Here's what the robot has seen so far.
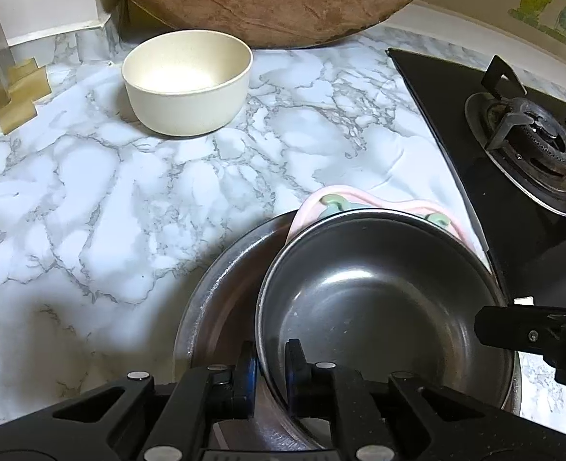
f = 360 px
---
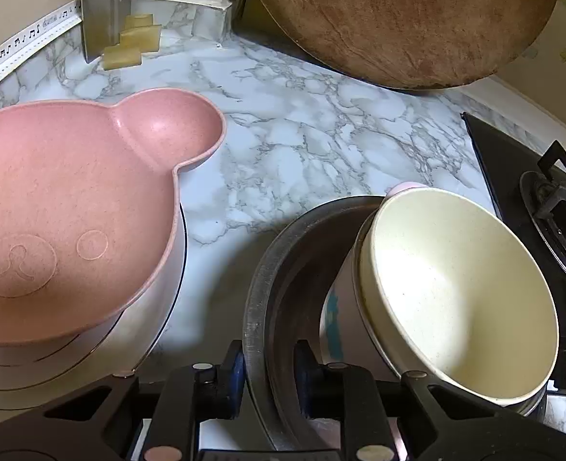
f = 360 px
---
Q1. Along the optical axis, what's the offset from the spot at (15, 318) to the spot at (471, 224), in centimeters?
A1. 3.4

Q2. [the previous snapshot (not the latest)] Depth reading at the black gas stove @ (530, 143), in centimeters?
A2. 32.6

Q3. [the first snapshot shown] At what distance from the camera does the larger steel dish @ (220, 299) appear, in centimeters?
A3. 16.4

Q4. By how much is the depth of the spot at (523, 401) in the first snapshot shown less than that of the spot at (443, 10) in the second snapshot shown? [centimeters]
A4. 13.6

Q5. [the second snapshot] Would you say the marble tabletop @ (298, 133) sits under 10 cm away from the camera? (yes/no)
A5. no

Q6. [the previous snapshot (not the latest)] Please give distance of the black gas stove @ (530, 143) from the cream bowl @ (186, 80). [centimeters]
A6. 37.3

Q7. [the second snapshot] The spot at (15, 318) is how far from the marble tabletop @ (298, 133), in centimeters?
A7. 27.7

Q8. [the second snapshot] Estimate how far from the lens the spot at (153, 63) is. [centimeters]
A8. 35.9

